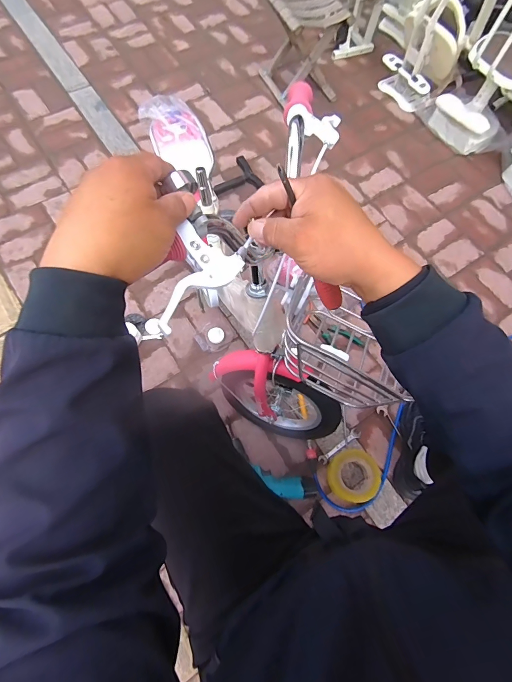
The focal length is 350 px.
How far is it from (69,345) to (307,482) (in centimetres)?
79.1

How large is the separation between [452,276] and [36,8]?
7.463 ft

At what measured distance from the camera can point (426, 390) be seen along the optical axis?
0.308 meters

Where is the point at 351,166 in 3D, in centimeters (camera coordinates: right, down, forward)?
(37.0, -67.4, 134.8)

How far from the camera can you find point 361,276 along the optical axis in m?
0.291

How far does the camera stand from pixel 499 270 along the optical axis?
1186 millimetres

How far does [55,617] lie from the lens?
0.700 ft

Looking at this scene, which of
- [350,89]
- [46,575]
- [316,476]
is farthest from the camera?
[350,89]

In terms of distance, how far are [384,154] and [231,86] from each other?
0.733 m

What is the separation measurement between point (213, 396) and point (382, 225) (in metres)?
0.854

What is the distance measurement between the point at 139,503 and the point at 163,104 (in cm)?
96.0

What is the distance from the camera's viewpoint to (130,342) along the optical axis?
0.907ft

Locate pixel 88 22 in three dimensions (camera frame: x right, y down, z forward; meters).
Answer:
(-0.801, -1.519, 1.662)

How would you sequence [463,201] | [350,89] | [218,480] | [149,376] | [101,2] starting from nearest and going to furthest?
[218,480]
[149,376]
[463,201]
[350,89]
[101,2]

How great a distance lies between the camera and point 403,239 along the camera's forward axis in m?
1.226

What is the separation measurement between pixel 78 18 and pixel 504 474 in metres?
2.407

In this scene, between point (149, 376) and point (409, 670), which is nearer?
point (409, 670)

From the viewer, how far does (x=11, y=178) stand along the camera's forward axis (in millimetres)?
1282

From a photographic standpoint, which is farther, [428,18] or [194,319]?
[428,18]

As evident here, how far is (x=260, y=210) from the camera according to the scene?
316mm

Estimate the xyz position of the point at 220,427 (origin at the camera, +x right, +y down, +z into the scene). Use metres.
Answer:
(-0.053, 0.131, 0.526)

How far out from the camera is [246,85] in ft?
5.023

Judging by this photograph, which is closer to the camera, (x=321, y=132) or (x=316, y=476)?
(x=321, y=132)
